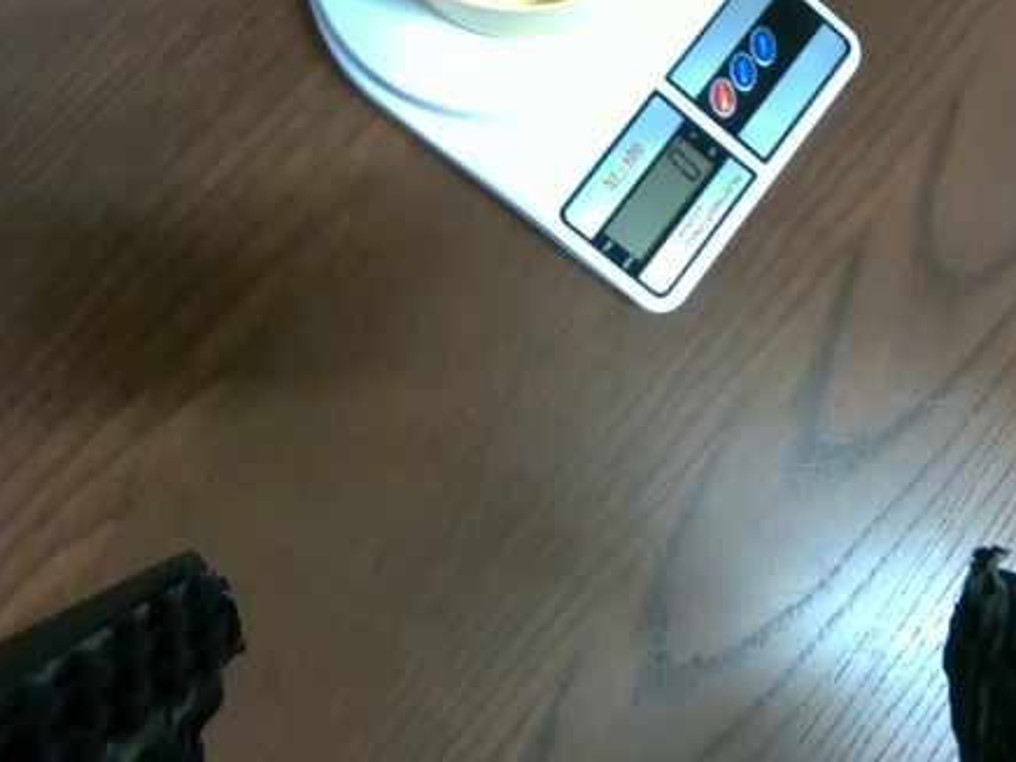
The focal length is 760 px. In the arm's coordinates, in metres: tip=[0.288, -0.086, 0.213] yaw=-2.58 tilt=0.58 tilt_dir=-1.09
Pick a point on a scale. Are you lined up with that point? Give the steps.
Scale: pixel (625, 120)
Where the gripper would land: (566, 490)
Error right in the image ≈ 0.020 m
Error up in the image ≈ 0.149 m
Image right, in the arm's axes = (cos(yaw), sin(yaw)) = (cos(-2.58), sin(-2.58)) = (-0.846, -0.533)
Image up, in the arm's axes = (-sin(yaw), cos(yaw)) = (0.533, -0.846)
Move = error right · image right + error up · image up = 0.020 · (-0.846, -0.533) + 0.149 · (0.533, -0.846) = (0.062, -0.137) m
Target = tip + move = (0.288, -0.086) + (0.062, -0.137) = (0.350, -0.223) m
Length of the move = √(0.062² + (-0.137)²) = 0.150 m
Lined up (within 0.02 m)? 0.150 ≥ 0.02, so no
